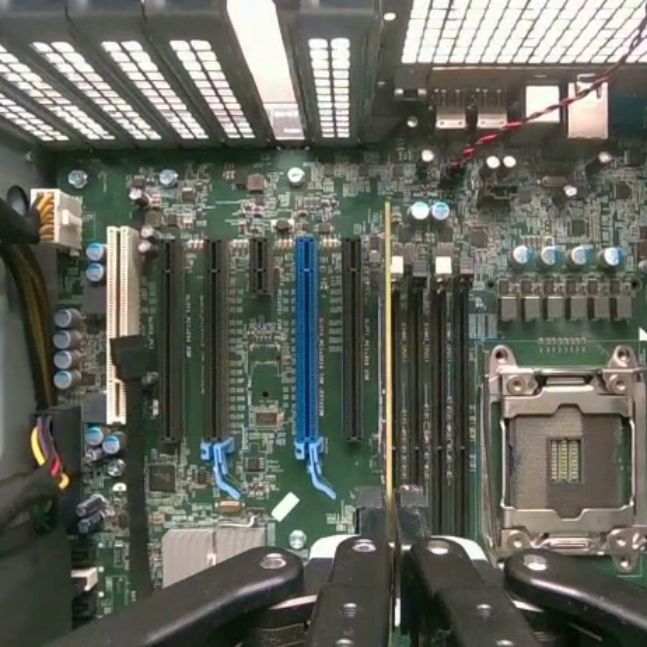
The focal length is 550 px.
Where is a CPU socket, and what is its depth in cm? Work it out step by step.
Position in the image: (567, 482)
Opposite edges: (486, 457), (646, 458)
Span in pixels = √((646 − 486)² + (458 − 457)²) = 160 px
Physical span ≈ 7.3 cm
Distance from the camera = focal length × physical span / span in pixels = 550 × 7.3 / 160 = 25.1 cm
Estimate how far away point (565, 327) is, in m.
0.251
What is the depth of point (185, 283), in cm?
25.1
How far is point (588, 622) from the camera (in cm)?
9.0
